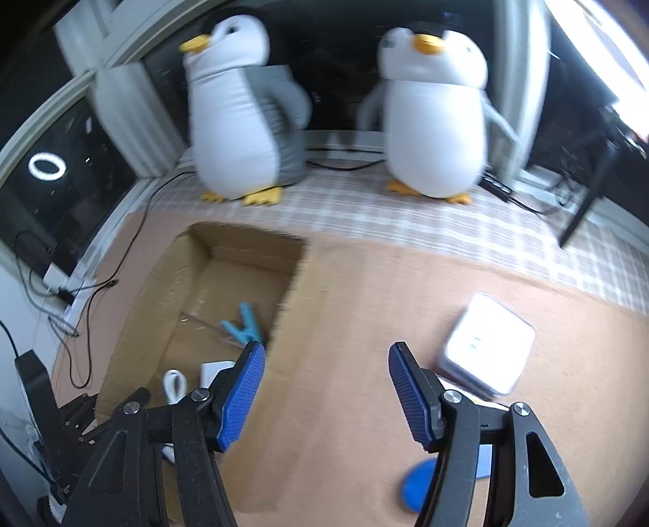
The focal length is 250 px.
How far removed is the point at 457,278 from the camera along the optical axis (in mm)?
233

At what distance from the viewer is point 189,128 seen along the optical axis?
1.510 ft

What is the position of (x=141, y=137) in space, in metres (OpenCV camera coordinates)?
(-0.439, -0.343, 0.398)

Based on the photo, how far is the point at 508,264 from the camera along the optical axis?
0.232 meters

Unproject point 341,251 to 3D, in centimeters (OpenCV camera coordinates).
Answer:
(1.6, -3.3, 26.7)

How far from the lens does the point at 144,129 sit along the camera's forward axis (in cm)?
38.6

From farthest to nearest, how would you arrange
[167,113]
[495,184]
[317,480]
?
[167,113]
[495,184]
[317,480]

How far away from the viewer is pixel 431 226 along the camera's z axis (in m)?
0.270

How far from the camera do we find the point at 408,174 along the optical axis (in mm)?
254

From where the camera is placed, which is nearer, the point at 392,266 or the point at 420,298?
the point at 420,298

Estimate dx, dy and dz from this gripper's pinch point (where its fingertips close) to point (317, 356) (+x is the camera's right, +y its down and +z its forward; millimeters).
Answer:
(-9, 30, 87)

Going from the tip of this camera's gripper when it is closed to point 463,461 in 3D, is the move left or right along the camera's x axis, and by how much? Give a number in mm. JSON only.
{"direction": "right", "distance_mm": 34}

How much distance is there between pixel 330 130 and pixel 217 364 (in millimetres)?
375

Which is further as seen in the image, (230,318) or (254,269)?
(254,269)

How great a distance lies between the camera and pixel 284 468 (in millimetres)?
169

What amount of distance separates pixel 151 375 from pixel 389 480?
0.262 m

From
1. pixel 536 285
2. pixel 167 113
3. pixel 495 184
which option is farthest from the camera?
pixel 167 113

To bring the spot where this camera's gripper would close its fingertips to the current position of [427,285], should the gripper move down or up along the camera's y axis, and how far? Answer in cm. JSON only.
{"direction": "up", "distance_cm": 3.2}

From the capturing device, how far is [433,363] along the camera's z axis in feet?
0.648

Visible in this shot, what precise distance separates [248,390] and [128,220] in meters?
0.496

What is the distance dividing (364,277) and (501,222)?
0.204 m

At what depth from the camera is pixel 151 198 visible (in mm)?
402

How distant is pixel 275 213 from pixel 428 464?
1.053 ft

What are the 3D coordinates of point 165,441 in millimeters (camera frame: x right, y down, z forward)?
(-52, 52, 57)

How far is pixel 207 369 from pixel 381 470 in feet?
0.564

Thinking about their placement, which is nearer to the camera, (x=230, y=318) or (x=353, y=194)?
(x=230, y=318)

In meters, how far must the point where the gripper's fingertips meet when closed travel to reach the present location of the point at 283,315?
0.050
